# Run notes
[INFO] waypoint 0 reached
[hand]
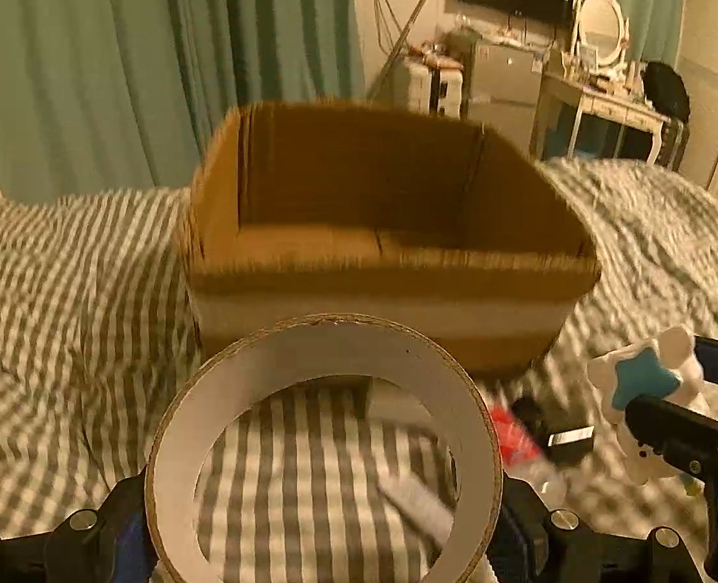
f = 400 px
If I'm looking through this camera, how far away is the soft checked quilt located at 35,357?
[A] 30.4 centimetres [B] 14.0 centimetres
A
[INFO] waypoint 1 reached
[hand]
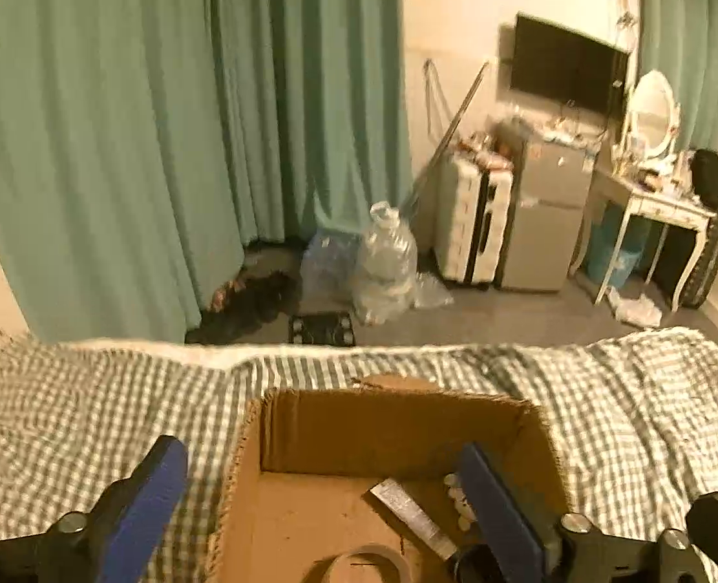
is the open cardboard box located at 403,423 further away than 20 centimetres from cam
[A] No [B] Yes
B
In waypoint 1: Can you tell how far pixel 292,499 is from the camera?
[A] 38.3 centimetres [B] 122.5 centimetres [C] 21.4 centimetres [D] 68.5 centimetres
A
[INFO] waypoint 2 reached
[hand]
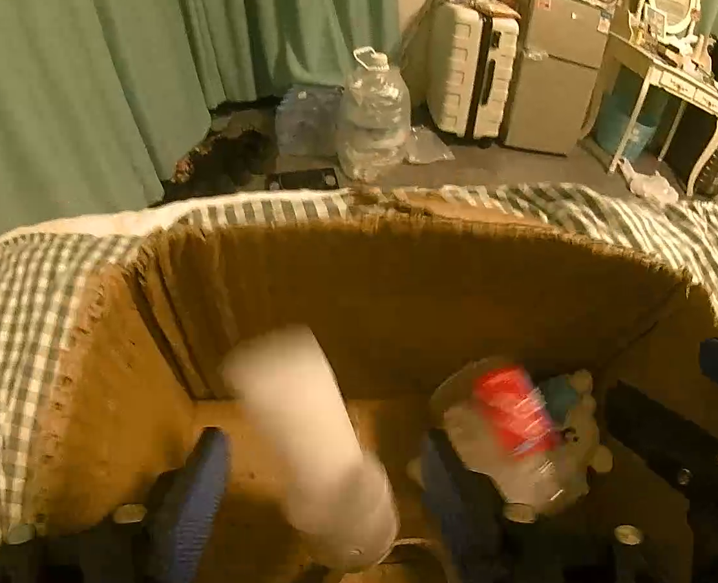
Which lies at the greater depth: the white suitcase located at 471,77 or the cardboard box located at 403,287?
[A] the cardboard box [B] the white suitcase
B
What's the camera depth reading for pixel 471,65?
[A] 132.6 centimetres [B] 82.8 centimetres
A
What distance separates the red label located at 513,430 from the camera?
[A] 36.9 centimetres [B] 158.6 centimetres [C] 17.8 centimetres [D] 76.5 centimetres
C
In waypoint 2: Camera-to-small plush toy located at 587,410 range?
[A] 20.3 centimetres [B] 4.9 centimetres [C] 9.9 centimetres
A
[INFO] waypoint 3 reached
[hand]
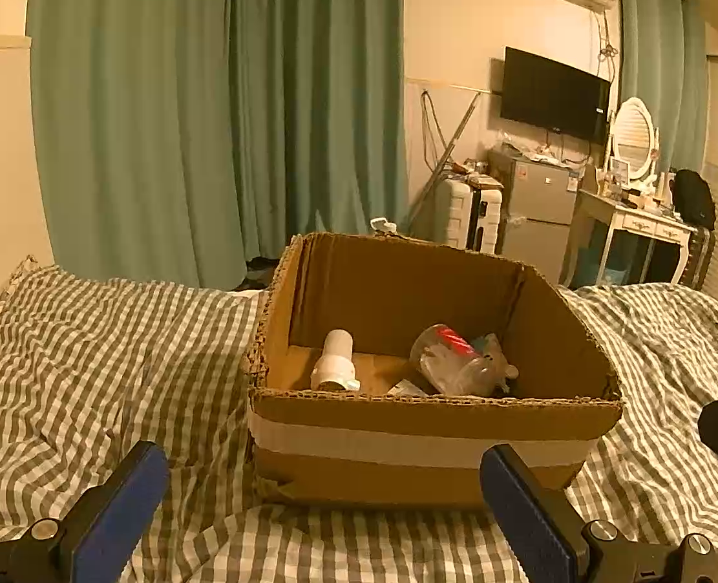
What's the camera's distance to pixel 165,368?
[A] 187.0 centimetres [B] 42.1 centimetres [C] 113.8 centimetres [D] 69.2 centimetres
B
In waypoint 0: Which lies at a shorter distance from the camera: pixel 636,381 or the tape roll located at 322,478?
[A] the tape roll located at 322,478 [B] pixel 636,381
B
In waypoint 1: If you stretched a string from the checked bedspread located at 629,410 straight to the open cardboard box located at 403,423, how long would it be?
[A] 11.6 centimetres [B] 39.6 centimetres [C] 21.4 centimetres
B
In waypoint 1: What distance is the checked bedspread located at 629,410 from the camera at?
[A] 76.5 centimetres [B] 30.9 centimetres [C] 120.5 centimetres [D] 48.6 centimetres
D
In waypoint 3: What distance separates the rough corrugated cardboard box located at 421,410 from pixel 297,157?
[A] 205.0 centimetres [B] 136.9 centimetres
A
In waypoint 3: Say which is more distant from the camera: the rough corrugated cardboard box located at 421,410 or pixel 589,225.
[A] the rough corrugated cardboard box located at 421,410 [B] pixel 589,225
B
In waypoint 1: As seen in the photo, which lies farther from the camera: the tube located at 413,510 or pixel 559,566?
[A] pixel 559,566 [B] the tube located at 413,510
B
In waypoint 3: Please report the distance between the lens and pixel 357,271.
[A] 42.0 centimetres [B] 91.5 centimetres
A
